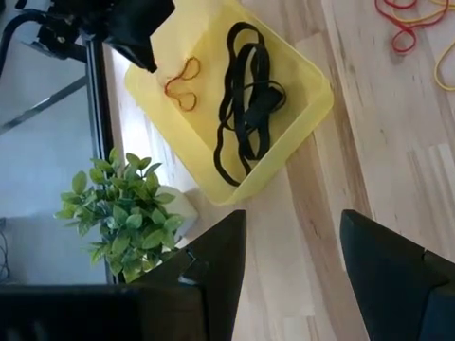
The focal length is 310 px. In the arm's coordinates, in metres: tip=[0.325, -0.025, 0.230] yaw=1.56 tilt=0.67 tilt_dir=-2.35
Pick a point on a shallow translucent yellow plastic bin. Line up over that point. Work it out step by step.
Shallow translucent yellow plastic bin: pixel (190, 36)
Where the gripper would land: (396, 210)
Offset right in the picture: about -0.268 m
Offset up in the picture: about 0.250 m
Picture right, in the arm's axes = (cos(yaw), sin(yaw)) = (cos(1.56), sin(1.56)) = (0.011, 1.000)
Picture up, in the arm's axes = (-sin(yaw), cos(yaw)) = (-1.000, 0.011)
Move = offset right * picture right + offset up * picture up = -0.268 * (0.011, 1.000) + 0.250 * (-1.000, 0.011) = (-0.253, -0.265) m
New position = tip + move = (0.325, -0.025) + (-0.253, -0.265) = (0.072, -0.290) m
Length of the move = sqrt((-0.253)^2 + (-0.265)^2) = 0.366 m
Lined up already (within 0.02 m)? 0.366 >= 0.02, so no
